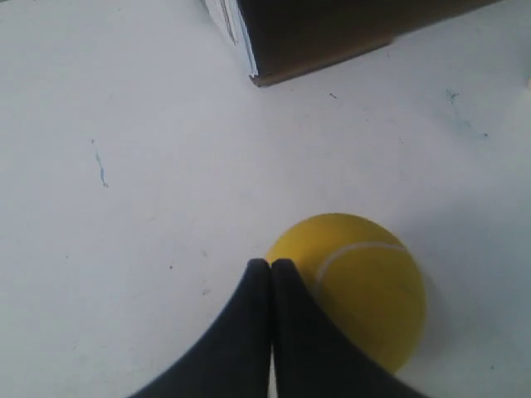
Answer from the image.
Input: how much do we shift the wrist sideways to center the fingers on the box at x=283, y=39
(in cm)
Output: 1.1 centimetres to the right
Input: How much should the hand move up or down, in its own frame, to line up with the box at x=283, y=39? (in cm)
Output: 6.4 centimetres up
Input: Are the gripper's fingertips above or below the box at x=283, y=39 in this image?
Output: below
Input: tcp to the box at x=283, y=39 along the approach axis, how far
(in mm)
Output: ~183 millimetres
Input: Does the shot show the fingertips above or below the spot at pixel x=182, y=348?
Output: above
